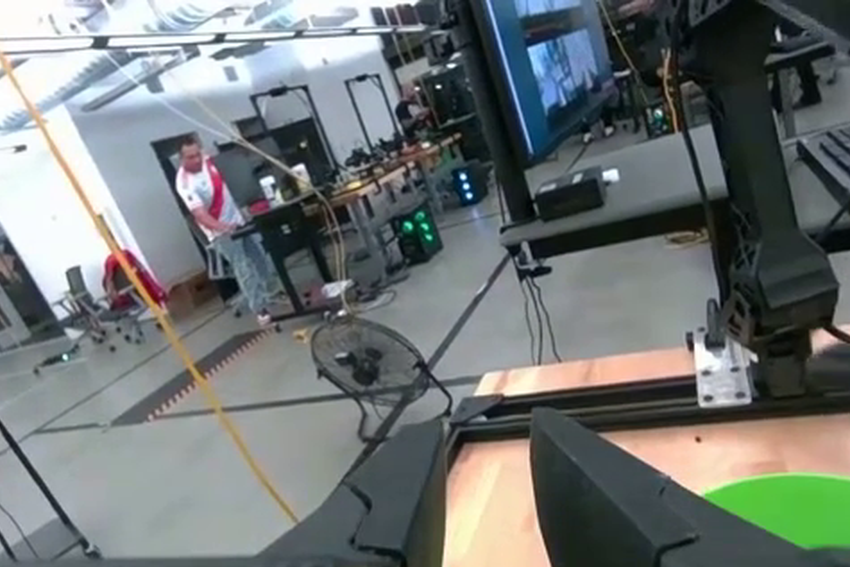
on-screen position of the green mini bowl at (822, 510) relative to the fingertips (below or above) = below
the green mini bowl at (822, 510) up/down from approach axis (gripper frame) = 102 mm down
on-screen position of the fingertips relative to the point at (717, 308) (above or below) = below
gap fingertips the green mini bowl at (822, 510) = 218 mm
